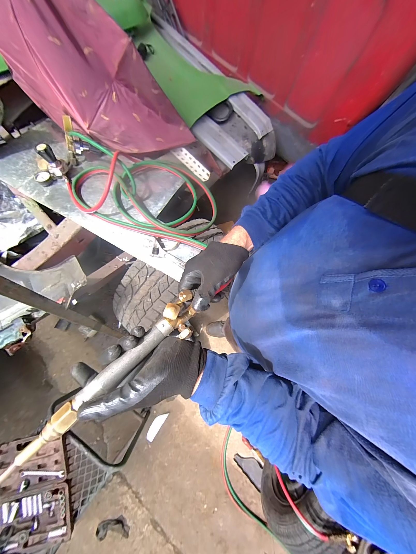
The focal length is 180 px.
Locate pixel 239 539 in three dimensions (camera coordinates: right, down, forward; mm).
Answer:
(205, 1717, 1193)

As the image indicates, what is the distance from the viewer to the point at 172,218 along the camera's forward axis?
109.9cm

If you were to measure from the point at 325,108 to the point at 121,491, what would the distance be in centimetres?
262.3

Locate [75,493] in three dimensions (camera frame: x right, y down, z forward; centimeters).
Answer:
(-56.2, 92.1, 77.8)

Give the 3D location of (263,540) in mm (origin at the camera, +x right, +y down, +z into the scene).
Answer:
(356, 1702, 1179)

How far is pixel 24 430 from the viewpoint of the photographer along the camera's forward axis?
1.292 metres

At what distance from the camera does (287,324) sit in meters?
0.250

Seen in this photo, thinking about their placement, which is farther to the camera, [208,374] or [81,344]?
[81,344]

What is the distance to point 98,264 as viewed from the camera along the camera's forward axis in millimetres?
1252

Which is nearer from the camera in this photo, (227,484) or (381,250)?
(381,250)

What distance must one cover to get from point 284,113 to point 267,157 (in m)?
0.307

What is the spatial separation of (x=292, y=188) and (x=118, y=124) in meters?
0.803

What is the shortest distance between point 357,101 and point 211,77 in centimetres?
72.8

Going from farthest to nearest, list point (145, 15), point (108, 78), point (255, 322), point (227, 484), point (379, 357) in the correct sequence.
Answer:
point (227, 484)
point (145, 15)
point (108, 78)
point (255, 322)
point (379, 357)

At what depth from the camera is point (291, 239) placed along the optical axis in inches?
10.87

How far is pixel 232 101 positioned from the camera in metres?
0.982

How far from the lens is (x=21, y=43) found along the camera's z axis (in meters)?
0.565

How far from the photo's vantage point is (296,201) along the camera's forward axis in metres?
0.331

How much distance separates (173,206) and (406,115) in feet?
3.410

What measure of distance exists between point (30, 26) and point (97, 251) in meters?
0.908

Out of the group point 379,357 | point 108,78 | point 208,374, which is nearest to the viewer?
point 379,357

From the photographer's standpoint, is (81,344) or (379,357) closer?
(379,357)

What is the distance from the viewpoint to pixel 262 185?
951 mm
